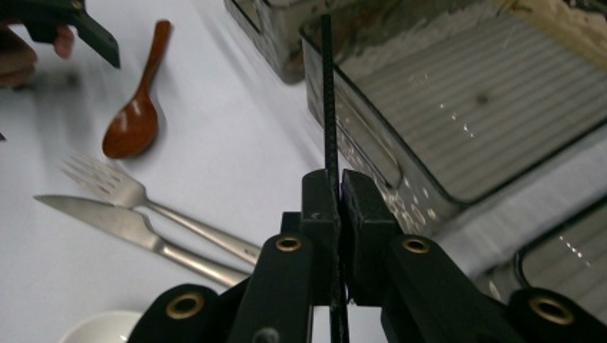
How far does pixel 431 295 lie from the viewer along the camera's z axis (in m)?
0.05

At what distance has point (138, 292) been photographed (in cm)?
20.2

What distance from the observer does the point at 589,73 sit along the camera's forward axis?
26.5 centimetres

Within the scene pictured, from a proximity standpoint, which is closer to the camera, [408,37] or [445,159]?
[445,159]

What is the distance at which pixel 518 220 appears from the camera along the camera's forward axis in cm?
20.6

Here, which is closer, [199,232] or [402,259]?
[402,259]

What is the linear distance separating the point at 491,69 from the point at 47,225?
1.264 ft

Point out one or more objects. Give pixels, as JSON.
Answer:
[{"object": "chopstick", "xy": [329, 92]}]

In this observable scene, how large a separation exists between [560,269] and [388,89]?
0.18 meters

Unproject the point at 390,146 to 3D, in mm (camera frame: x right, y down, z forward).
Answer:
(46, -13, 166)

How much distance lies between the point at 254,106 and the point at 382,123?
0.478 ft

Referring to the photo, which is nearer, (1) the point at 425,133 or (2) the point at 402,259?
(2) the point at 402,259

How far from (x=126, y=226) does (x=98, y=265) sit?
3.1 centimetres

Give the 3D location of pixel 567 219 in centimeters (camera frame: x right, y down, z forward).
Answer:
(17.4, 3.2, 20.3)

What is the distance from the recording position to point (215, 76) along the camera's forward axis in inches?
11.76

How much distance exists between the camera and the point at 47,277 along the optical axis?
0.21m

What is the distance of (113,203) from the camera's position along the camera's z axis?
23.3 cm

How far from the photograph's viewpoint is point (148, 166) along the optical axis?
252 mm
